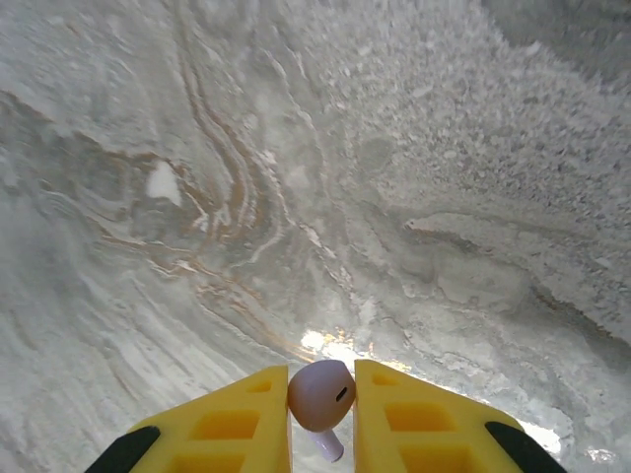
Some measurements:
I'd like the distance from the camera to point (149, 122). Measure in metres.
Its depth is about 0.169 m.
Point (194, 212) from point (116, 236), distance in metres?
About 0.056 m.
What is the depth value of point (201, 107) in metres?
Estimated at 0.154 m.
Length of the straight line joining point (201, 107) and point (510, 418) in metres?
Roughly 0.145 m.
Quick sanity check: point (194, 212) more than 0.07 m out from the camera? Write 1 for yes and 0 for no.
1
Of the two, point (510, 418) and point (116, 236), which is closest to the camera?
Point (510, 418) is closest.
